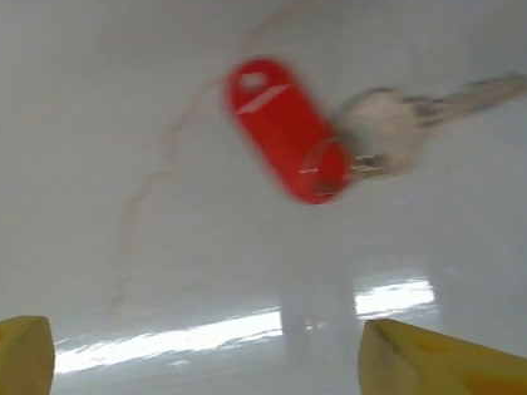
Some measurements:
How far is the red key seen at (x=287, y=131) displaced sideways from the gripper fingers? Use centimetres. Measured sideways from the fingers, the position of the red key seen at (x=287, y=131) is 2.5 centimetres right.
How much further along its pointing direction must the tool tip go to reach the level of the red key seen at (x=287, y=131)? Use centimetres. Ignoring sideways offset, the red key seen at (x=287, y=131) is ahead of the fingertips along the tool axis by 7.1 centimetres.
